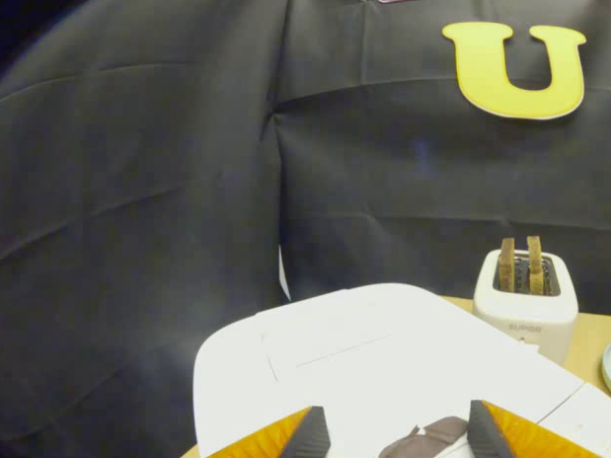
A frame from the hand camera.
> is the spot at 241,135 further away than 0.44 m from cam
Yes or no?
Yes
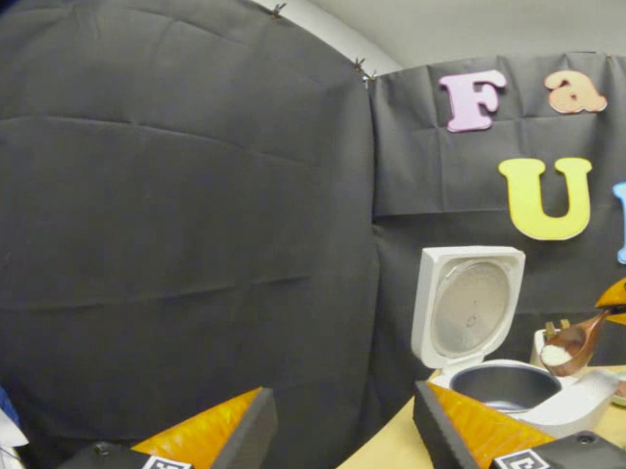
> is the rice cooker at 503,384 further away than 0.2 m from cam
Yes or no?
Yes
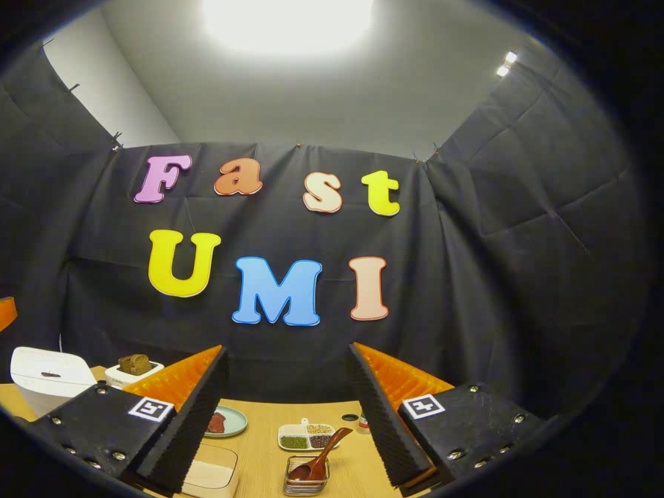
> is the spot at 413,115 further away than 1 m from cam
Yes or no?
Yes
